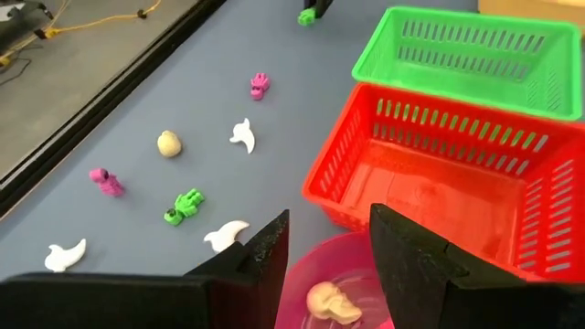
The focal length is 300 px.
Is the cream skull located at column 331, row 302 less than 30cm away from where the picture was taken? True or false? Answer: True.
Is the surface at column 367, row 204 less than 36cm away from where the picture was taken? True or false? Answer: True.
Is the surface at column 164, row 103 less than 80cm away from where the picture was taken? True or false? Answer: True.
